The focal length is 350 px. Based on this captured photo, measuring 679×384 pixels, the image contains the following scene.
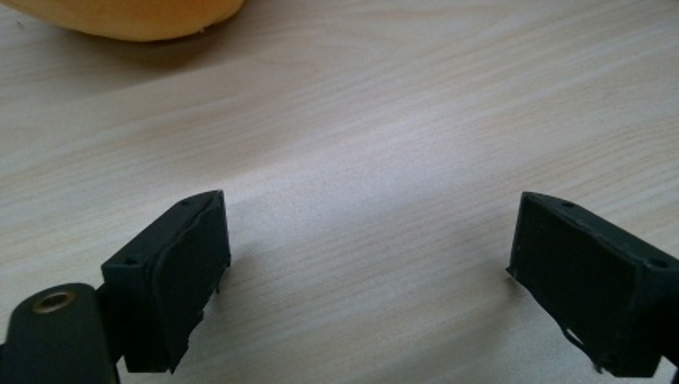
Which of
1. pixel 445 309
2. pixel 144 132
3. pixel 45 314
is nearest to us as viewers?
pixel 45 314

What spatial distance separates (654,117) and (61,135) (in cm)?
22.3

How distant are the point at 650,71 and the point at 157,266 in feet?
0.630

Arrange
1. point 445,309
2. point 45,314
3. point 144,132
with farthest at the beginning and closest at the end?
point 144,132, point 445,309, point 45,314

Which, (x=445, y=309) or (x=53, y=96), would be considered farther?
(x=53, y=96)

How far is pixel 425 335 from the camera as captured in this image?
0.097m

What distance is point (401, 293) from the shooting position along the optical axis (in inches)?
4.01

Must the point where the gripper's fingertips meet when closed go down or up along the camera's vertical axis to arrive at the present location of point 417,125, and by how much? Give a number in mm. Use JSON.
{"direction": "up", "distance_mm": 32}

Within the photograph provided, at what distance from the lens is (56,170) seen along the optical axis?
120 mm

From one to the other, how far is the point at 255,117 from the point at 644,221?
0.138 m

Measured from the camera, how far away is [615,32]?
154mm

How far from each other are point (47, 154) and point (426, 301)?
0.139 meters

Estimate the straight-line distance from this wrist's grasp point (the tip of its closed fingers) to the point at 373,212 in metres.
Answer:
0.002

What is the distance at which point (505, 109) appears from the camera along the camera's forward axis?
0.134m

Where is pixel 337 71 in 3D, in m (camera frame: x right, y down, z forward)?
(-0.001, -0.050, 0.142)

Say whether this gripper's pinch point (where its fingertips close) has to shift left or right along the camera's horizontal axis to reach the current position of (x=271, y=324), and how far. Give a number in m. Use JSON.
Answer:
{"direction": "left", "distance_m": 0.029}

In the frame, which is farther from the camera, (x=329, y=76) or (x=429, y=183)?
(x=329, y=76)

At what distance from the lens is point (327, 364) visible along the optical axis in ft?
0.306

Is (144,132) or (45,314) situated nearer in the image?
(45,314)

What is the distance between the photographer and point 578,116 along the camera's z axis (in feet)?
0.434

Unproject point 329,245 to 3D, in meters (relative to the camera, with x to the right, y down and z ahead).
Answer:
(-0.003, 0.017, 0.108)

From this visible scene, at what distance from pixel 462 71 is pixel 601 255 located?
0.099 m

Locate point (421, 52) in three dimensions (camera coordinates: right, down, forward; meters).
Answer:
(0.035, -0.060, 0.147)

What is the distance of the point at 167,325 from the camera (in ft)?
0.209

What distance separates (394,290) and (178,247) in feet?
0.202

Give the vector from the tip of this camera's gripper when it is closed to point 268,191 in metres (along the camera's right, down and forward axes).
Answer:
(-0.033, -0.008, 0.003)

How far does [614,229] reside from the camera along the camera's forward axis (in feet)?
0.227
